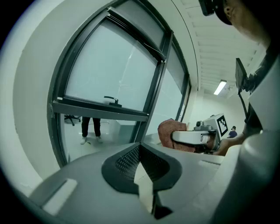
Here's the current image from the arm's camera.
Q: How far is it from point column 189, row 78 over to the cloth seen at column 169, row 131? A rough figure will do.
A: Around 293 cm.
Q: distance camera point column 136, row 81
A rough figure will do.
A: The depth is 68 cm.
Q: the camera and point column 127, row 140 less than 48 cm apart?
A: no
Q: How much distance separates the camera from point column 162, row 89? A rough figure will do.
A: About 107 cm from the camera.
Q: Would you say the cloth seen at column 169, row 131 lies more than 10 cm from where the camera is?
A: yes
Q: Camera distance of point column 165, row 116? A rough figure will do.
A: Looks like 144 cm.
